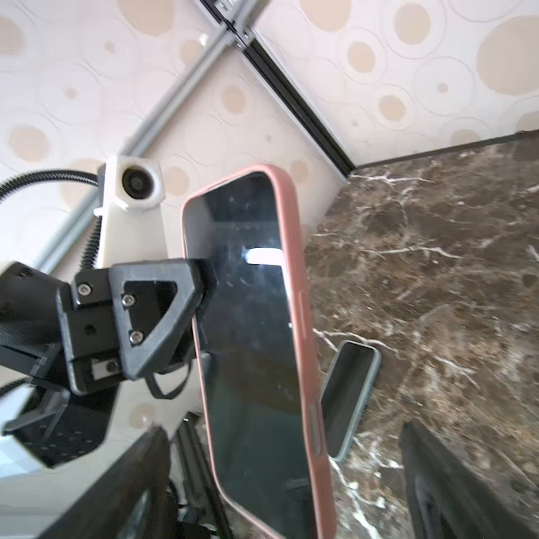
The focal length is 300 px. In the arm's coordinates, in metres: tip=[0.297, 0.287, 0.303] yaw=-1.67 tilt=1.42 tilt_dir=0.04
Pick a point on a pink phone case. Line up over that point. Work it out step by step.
Pink phone case: pixel (284, 189)
Spot straight below the gripper: below the image
Gap right in the image ≈ 0.033 m
Gap up in the image ≈ 0.061 m
Image right, in the arm's axes = (cos(yaw), sin(yaw)) = (cos(-1.67), sin(-1.67)) = (-0.099, -0.995)
Image up, in the arm's axes = (-sin(yaw), cos(yaw)) = (0.995, -0.099)
Move = gap right · image right + gap up · image up = 0.033 · (-0.099, -0.995) + 0.061 · (0.995, -0.099) = (0.057, -0.039) m
New position = tip + move = (0.297, 0.287) + (0.057, -0.039) = (0.354, 0.248) m
Distance to move = √(0.057² + (-0.039)²) = 0.069 m
Lined up to begin with (within 0.02 m)? 0.069 ≥ 0.02, so no
